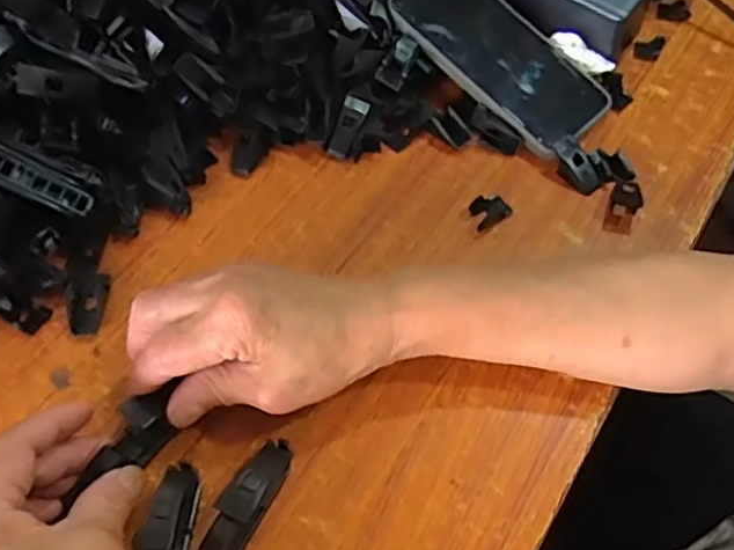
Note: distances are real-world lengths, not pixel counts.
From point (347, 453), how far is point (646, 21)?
16.72 inches

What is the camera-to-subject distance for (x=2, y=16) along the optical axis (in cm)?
41.9

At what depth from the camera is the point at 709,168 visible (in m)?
0.47

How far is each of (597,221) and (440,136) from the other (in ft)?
0.41

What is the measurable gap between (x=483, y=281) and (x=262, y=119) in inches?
7.72

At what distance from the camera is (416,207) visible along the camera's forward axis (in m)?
0.45

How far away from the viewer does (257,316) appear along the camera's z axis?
0.32 meters

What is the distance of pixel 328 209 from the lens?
0.45m

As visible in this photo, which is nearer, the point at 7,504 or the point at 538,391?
the point at 7,504

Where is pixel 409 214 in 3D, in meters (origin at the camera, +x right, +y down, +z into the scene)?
(0.029, -0.039, 0.448)

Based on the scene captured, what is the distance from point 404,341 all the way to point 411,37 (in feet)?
0.81

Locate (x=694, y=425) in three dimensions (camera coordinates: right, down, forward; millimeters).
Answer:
(236, 109, 464)

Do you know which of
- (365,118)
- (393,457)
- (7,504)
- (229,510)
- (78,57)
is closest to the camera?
(7,504)

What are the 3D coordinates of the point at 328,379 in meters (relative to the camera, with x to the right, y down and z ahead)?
(-0.018, 0.051, 0.333)

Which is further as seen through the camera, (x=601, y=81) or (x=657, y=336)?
(x=601, y=81)

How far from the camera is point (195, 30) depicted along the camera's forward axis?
1.484ft

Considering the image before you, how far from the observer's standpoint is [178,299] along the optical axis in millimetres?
340

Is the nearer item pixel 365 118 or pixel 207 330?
pixel 207 330

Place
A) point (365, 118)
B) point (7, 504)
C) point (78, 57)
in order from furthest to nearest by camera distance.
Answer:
1. point (365, 118)
2. point (78, 57)
3. point (7, 504)

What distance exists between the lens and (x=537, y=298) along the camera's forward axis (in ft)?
1.14

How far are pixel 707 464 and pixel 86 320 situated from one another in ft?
1.37

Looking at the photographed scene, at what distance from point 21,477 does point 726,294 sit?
1.113 feet

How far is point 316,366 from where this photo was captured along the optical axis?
0.33 metres
